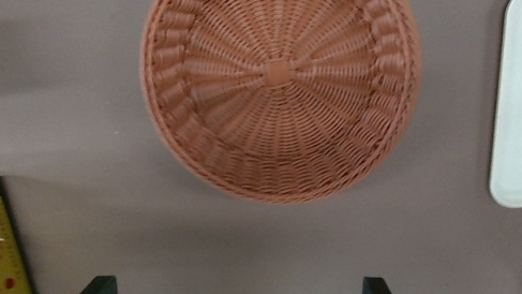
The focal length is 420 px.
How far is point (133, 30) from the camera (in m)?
0.480
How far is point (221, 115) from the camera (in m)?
0.498
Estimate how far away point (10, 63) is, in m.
0.500
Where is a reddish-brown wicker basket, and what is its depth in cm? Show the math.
Location: (282, 72)
Endpoints: (142, 62), (419, 62)
Size in pixels = 419 - 142 = 277 px
Real size: about 28.7 cm
Depth = focal length * real size / size in pixels = 420 * 28.7 / 277 = 43.5 cm
